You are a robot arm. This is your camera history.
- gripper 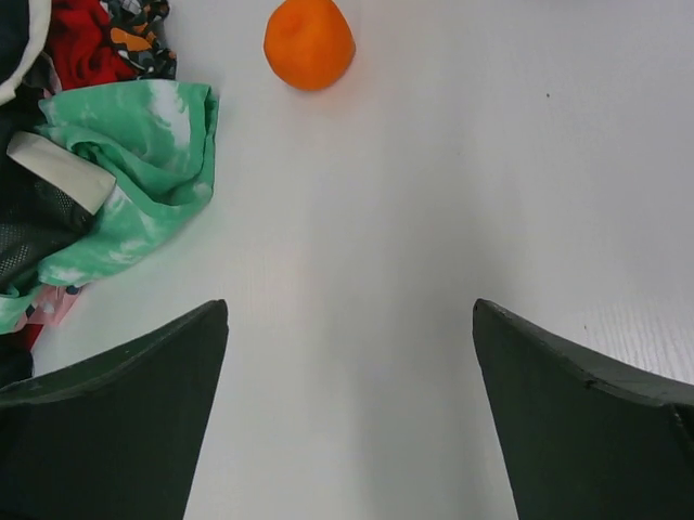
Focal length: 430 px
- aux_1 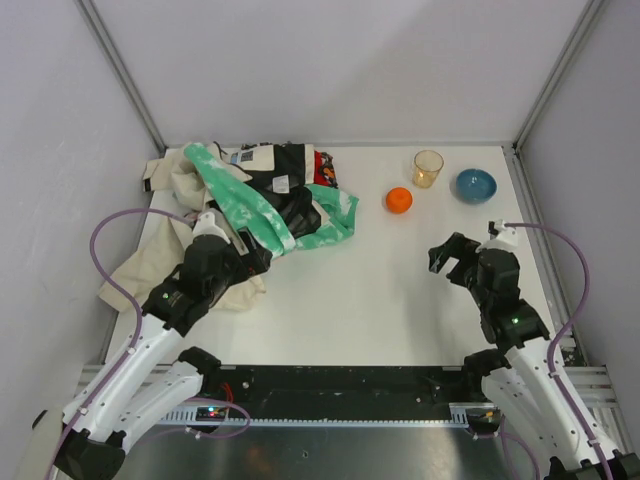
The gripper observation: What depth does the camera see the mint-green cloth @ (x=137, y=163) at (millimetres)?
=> 382 mm
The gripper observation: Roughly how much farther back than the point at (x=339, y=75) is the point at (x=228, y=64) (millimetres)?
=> 75 mm
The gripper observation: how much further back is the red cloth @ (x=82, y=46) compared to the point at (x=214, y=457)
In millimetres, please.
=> 85 mm
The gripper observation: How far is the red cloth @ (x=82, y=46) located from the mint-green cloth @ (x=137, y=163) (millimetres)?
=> 165 mm
